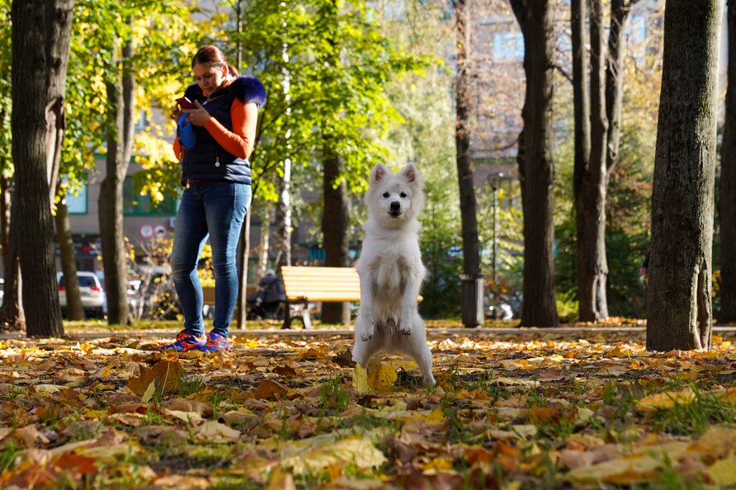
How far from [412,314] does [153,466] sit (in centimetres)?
259

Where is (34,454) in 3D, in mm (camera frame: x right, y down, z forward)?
(-1135, 712, 2995)

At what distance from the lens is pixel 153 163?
2329cm

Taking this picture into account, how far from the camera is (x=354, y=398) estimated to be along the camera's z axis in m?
4.62

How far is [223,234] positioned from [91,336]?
3.92 meters

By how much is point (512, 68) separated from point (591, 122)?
593 inches

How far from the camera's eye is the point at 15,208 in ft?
34.3

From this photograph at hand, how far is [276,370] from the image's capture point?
5890 millimetres

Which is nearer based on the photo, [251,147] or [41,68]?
[251,147]

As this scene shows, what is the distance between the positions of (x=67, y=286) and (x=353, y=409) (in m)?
20.6

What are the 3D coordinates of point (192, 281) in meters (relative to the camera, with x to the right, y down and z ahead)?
(-1.51, 0.32, 7.59)

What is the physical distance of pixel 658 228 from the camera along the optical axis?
7.76 metres

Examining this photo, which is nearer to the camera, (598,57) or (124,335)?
(124,335)

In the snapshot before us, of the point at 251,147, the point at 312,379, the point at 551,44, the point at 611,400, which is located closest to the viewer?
the point at 611,400

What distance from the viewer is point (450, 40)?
79.4 ft

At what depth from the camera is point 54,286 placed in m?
10.3

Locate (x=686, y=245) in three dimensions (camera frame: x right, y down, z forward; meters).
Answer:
(2.71, 0.00, 7.56)

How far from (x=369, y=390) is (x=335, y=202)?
49.2 feet

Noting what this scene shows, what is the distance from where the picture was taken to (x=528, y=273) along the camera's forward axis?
14497mm

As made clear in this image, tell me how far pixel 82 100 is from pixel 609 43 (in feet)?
38.9

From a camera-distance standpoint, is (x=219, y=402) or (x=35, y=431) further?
(x=219, y=402)

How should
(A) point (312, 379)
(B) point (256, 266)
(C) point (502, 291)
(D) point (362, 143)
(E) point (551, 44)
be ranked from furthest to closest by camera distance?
(B) point (256, 266), (C) point (502, 291), (D) point (362, 143), (E) point (551, 44), (A) point (312, 379)

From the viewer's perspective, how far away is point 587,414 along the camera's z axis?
370 cm
